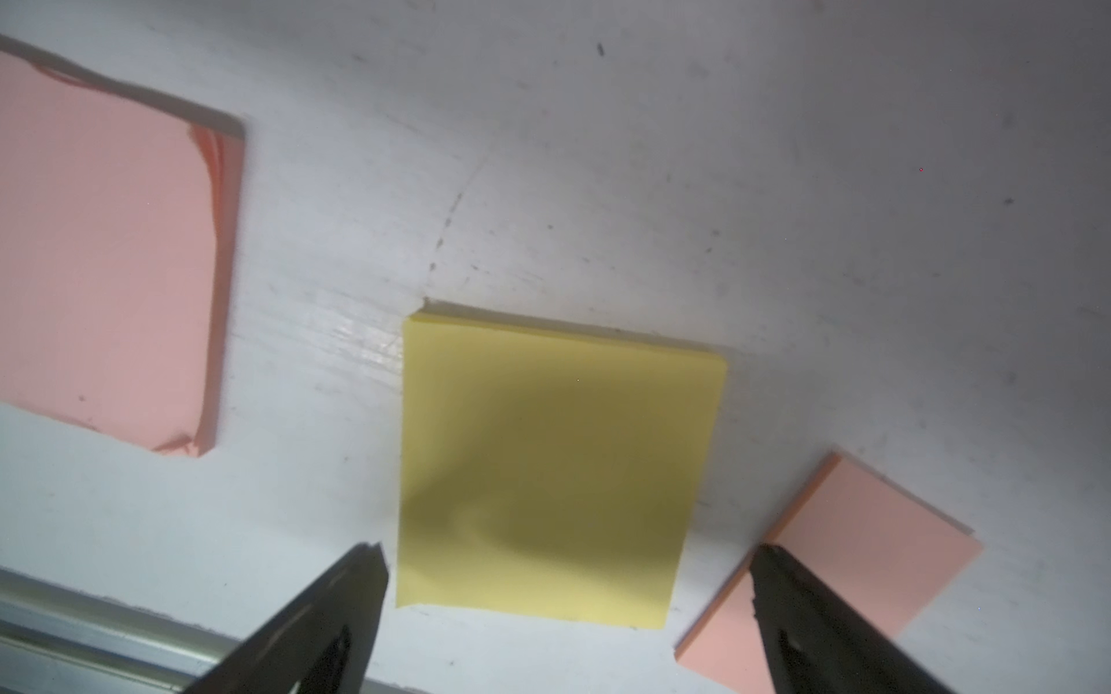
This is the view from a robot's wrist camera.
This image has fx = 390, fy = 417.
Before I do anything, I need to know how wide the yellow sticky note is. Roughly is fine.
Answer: 8 centimetres.
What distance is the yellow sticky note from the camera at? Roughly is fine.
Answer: 10 centimetres.
